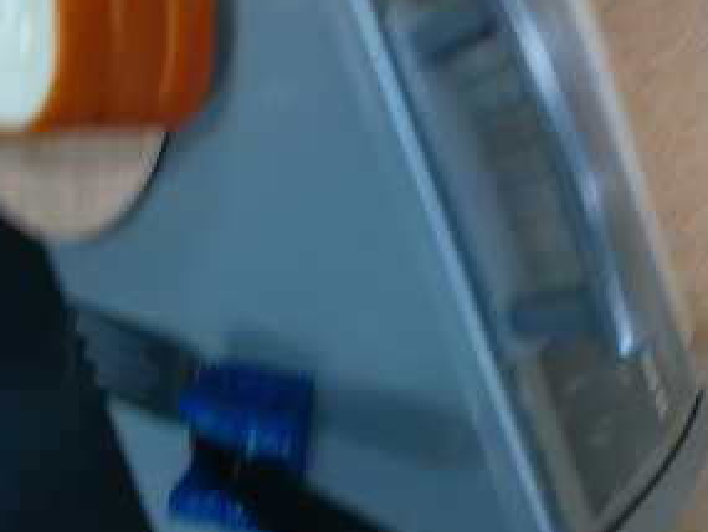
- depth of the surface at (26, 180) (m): 0.312
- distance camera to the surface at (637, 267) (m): 0.228
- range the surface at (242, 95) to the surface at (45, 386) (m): 0.321
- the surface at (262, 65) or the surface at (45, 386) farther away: surface at (45, 386)
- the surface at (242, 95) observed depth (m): 0.275
